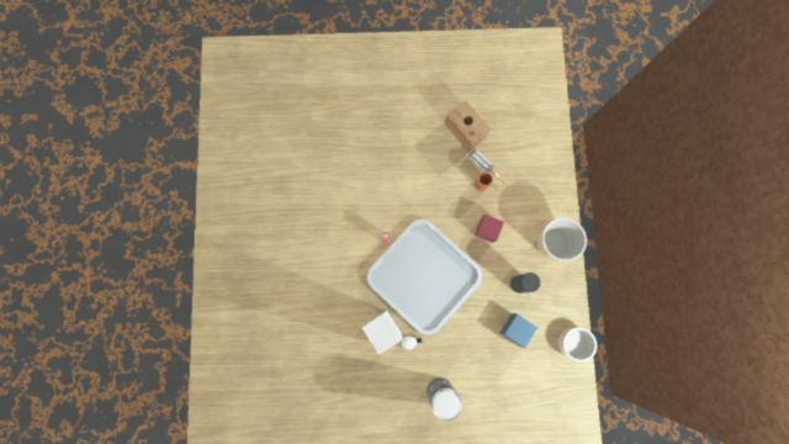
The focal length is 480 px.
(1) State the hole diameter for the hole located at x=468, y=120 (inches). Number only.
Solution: 0.8
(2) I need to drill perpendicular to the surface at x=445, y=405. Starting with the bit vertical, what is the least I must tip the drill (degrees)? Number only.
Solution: 0
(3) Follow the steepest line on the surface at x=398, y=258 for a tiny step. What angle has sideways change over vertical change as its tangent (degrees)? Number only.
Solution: 89
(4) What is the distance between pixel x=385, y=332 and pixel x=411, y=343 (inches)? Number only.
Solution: 6.5
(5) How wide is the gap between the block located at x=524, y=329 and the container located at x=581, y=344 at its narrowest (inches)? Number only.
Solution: 2.3
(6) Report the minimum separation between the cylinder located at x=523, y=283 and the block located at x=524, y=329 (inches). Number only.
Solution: 1.7
